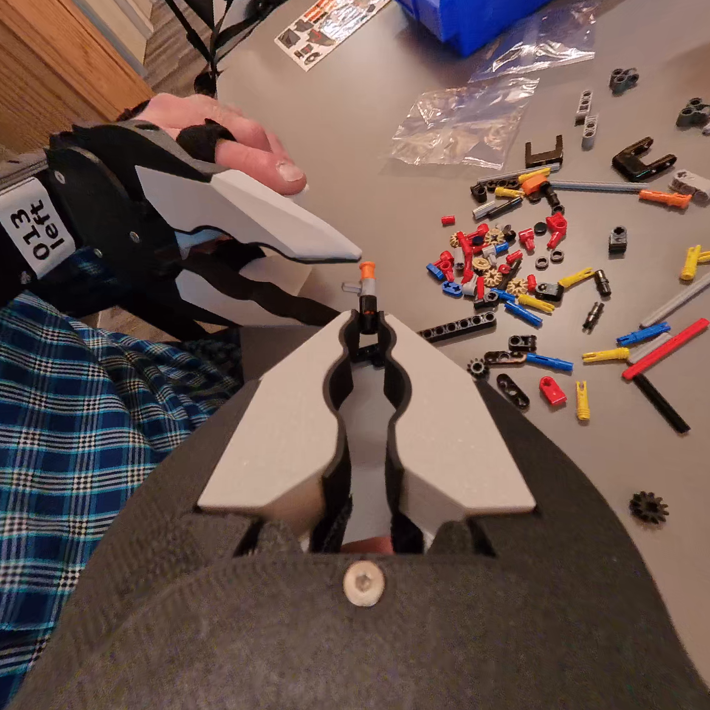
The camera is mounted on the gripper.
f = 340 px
Depth to the grey worktop near (335, 124), please. Tell me briefly.
Maybe 36.9 centimeters.
how far away is pixel (252, 319) from the camera in this shot
Tell me briefly.
Roughly 17.9 centimeters from the viewpoint.
Tell me the distance from the viewpoint to pixel (319, 96). Tell me briefly.
Approximately 40.4 centimeters.
Of pixel (162, 73) and pixel (82, 238), which sits deeper in the scene? Tell me briefly.
Pixel (162, 73) is the farther one.
How far does pixel (238, 472) lie from the point of view of this shot? Tell me briefly.
7.1 centimeters, roughly.
